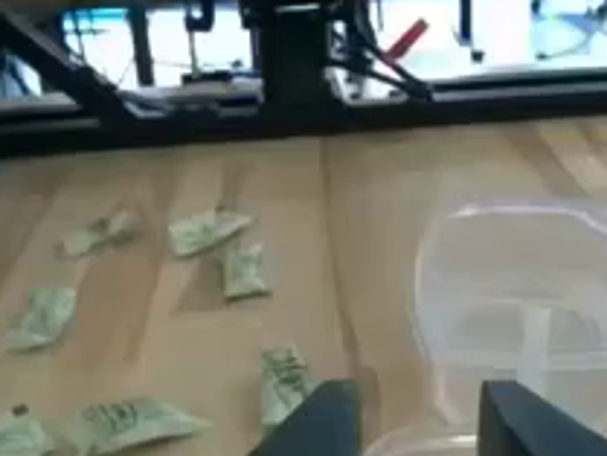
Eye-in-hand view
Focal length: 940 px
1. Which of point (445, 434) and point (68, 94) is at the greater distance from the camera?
point (68, 94)
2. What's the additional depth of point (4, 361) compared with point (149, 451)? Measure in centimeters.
7.5
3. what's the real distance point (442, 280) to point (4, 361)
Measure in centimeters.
21.2
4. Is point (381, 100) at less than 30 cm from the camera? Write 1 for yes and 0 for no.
0
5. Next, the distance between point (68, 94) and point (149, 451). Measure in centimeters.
42.9
